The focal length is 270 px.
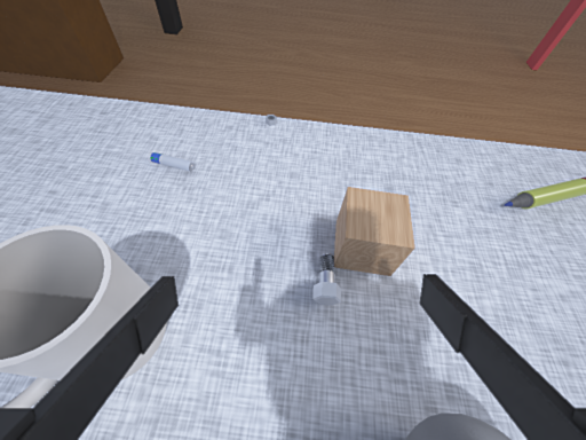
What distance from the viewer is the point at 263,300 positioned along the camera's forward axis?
8.46 inches

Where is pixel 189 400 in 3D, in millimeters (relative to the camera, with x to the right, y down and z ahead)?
(-66, 115, 176)

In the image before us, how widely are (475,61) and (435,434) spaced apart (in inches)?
95.11

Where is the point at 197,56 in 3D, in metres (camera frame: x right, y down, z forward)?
(-0.591, -1.008, 1.696)

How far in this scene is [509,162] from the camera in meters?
0.326

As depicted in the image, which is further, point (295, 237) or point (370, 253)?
point (295, 237)

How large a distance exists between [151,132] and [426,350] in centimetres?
34.9

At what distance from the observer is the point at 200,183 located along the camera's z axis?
279mm

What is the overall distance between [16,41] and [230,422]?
2.020 m

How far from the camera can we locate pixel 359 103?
1.505m

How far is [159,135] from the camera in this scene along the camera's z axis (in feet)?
1.041

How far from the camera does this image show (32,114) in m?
0.326

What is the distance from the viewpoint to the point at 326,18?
2146mm

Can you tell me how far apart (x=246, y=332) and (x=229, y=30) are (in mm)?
2274

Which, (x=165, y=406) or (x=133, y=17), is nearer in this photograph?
(x=165, y=406)

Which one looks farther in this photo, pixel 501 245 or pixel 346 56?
pixel 346 56

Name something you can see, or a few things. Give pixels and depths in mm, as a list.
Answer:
- nut (270, 119): 344 mm
- cube (373, 232): 199 mm
- bolt (326, 284): 206 mm
- mug (54, 298): 176 mm
- marker (548, 194): 274 mm
- battery (172, 162): 282 mm

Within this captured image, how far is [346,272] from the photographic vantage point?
233 mm
